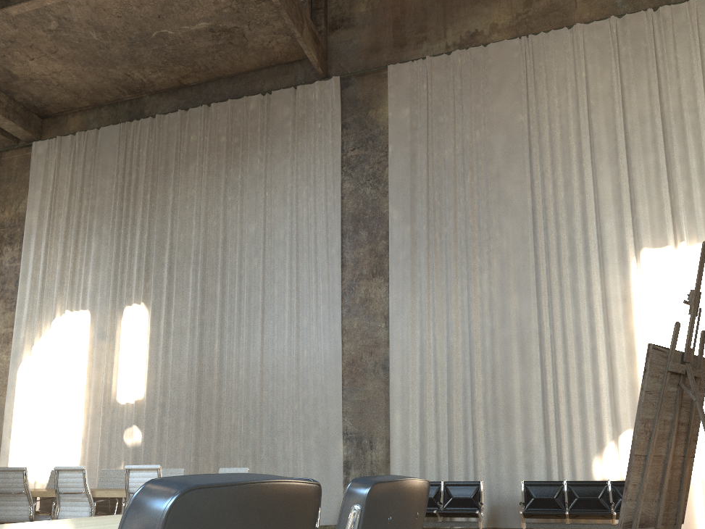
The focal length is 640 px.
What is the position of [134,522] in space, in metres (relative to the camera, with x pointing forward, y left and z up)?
(0.90, 0.32, -0.38)

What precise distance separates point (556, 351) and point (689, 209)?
3053 mm

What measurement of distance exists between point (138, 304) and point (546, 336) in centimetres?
814

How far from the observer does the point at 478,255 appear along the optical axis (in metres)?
11.2

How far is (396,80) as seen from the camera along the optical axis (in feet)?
41.9

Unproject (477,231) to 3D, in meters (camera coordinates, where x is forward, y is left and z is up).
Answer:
(11.32, -2.19, 0.56)

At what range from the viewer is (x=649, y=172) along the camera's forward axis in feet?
35.0

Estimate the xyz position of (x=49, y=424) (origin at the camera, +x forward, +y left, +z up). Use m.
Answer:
(13.07, 6.37, -3.34)

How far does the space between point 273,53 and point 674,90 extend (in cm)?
755

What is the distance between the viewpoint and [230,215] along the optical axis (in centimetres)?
1304

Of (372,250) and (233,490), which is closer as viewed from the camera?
(233,490)

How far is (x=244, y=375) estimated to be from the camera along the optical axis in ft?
38.9

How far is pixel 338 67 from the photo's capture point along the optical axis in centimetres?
1351

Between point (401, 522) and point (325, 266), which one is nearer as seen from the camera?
point (401, 522)

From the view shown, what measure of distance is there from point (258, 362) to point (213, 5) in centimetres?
658

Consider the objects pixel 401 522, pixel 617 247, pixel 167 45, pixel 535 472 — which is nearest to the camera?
pixel 401 522

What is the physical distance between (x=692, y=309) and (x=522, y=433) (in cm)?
714

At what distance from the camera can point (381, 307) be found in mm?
11602

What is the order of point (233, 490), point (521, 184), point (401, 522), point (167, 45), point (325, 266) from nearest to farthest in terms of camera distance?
1. point (233, 490)
2. point (401, 522)
3. point (521, 184)
4. point (325, 266)
5. point (167, 45)

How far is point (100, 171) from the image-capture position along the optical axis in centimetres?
1458

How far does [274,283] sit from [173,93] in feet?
17.7

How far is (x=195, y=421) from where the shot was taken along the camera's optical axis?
1186cm
